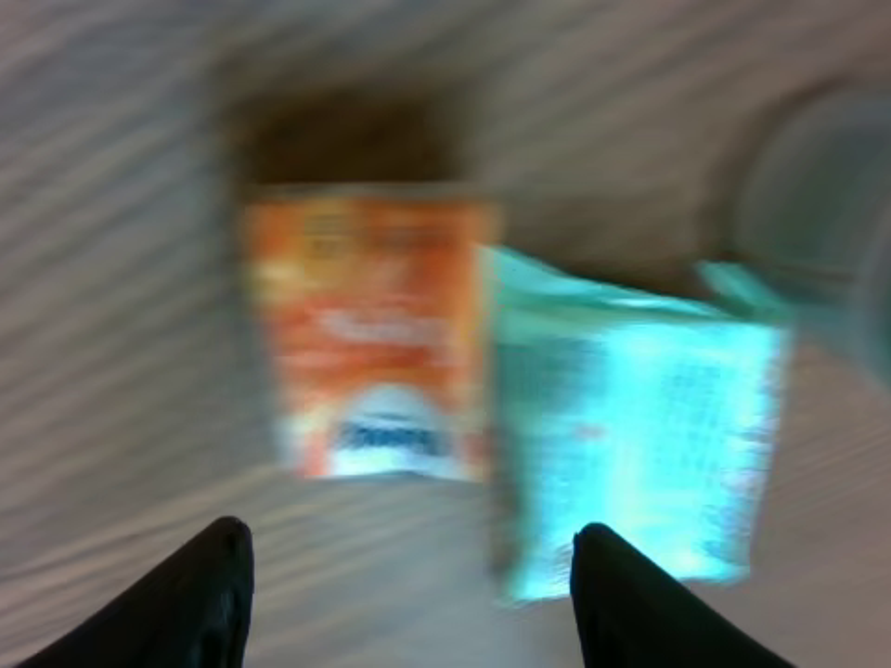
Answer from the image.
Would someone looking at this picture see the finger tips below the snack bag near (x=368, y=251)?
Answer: Yes.
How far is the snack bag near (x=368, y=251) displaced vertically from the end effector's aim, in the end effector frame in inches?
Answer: Up 1.3 inches.
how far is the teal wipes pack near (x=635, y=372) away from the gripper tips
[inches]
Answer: About 3.3 inches.
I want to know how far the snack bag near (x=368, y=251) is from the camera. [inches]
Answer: About 5.0 inches.
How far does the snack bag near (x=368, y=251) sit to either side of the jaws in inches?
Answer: Left 0.4 inches.
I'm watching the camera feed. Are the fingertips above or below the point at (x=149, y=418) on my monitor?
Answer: Below.
